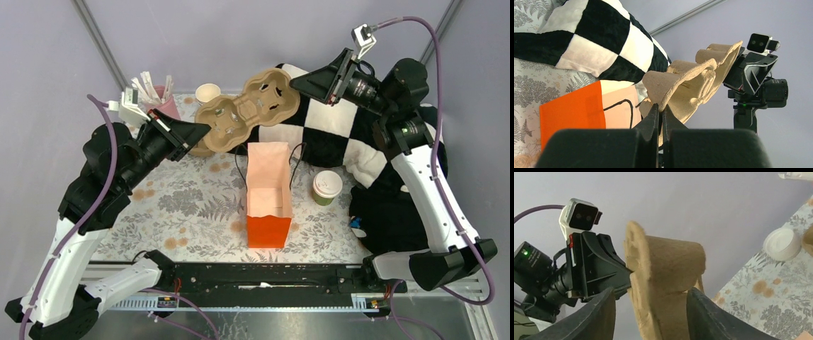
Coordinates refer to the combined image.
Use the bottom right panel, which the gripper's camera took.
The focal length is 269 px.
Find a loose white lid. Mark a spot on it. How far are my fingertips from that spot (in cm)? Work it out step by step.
Where the fingertips would meet: at (650, 289), depth ≈ 14.9 cm
Loose white lid: at (781, 243), depth ≈ 73.6 cm
Forward = object depth - fingertip depth = 73.6 - 14.9 = 58.7 cm
Right of the fingertips ≈ 35.7 cm
Down from the fingertips ≈ -5.3 cm
Straight-line distance = sqrt(forward^2 + right^2 + down^2) = sqrt(58.7^2 + 35.7^2 + (-5.3)^2) = 68.9 cm
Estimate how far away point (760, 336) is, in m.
0.08
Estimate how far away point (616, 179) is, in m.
0.76
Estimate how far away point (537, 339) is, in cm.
7.6
